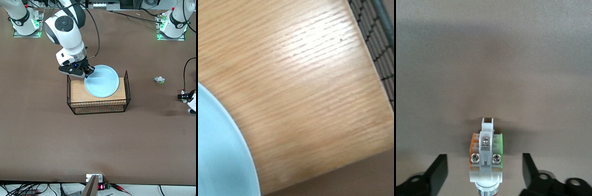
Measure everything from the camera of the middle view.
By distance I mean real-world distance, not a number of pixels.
dist the spot at (245, 156) to the spot at (302, 35)	0.07 metres
3D dist the spot at (224, 191) to the wooden shelf near (318, 75)	0.08 metres
the wooden shelf near (318, 75) depth from viewpoint	0.17 metres
the spot at (217, 8)–the spot at (248, 168) distance	0.10 metres
